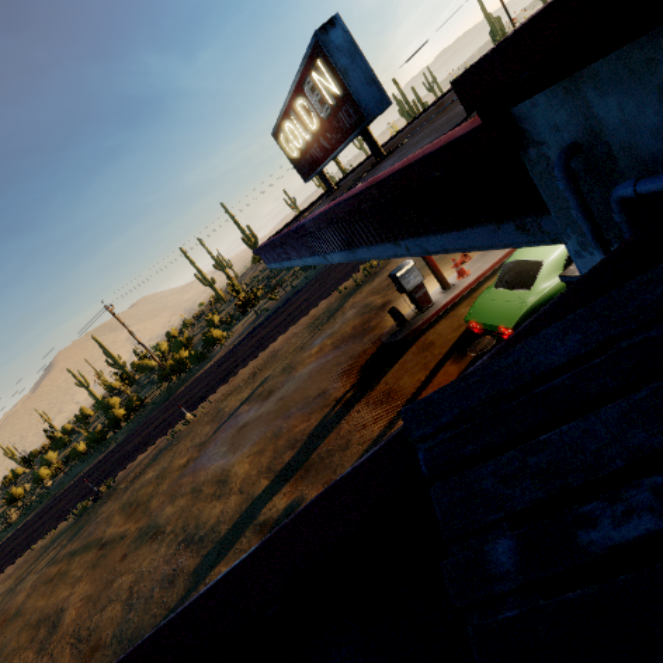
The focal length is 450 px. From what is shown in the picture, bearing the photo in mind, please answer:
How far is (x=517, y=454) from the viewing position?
106 centimetres

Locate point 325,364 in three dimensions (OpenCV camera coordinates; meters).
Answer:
(-0.29, 1.28, 16.63)

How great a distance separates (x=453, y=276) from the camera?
50.4 ft

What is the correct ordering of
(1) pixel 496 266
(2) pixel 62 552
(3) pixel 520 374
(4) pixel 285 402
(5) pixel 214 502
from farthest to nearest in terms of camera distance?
(2) pixel 62 552, (4) pixel 285 402, (1) pixel 496 266, (5) pixel 214 502, (3) pixel 520 374

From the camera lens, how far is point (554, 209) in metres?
2.57

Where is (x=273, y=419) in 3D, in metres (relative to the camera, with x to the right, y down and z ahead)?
(-2.08, 3.11, 15.39)

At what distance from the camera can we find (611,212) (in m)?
2.09

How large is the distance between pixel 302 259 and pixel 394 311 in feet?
17.8

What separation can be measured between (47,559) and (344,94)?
22589 mm

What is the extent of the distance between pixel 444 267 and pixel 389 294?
2.39 meters

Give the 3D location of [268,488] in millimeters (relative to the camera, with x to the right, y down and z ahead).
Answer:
(-1668, 4143, 11371)

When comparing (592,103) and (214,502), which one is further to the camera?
(214,502)

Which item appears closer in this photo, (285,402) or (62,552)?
(285,402)

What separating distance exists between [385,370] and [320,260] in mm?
5778

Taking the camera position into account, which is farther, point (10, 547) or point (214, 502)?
point (10, 547)

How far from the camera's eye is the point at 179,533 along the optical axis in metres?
12.6

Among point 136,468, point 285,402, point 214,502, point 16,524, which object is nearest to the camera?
point 214,502

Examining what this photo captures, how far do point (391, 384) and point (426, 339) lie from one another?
6.03 ft

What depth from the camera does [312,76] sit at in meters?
8.60

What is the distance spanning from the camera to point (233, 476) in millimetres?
13398

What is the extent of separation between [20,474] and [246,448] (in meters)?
71.6

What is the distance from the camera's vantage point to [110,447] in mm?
32126

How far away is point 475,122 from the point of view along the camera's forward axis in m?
2.72
